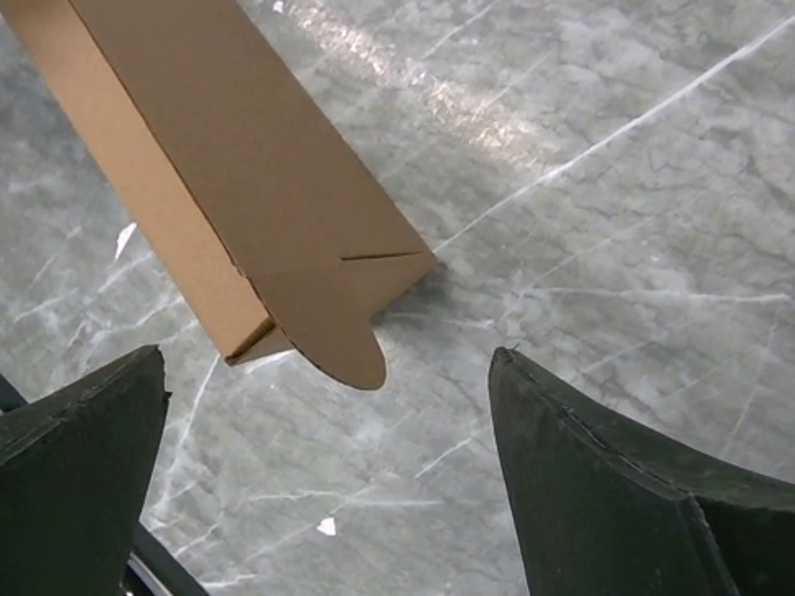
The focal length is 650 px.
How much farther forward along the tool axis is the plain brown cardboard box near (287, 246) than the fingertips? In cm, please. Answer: 4.2 cm
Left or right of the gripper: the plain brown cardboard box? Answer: left
